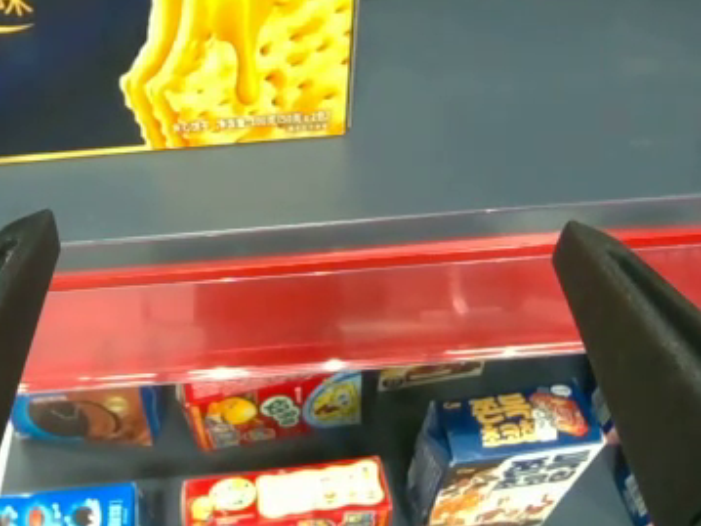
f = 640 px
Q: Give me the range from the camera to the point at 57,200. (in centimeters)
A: 20.3 cm
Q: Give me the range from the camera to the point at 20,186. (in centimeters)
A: 20.6 cm
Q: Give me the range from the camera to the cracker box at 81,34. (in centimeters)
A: 18.2 cm
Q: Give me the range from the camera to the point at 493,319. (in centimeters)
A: 21.6 cm
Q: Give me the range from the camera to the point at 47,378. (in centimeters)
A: 19.9 cm
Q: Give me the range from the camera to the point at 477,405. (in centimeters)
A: 44.8 cm
